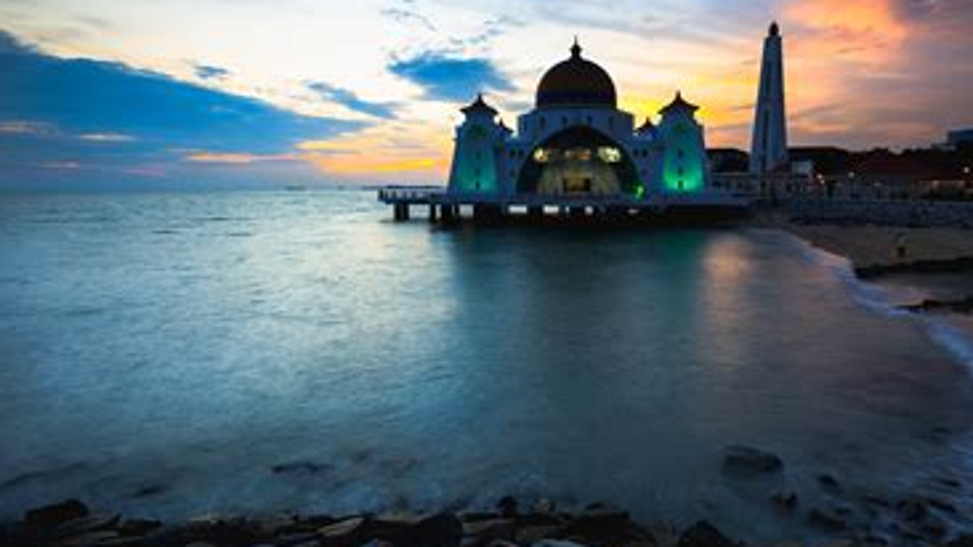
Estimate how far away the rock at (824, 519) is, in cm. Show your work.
Opposite edges: (806, 515), (846, 524)
True span ≈ 38.1 cm
Span in pixels = sqrt((846 - 806)^2 + (524 - 515)^2) = 41 px
Focal length ≈ 590 px
Depth = focal length * true span / span in pixels = 590 * 38.1 / 41 = 548.3 cm
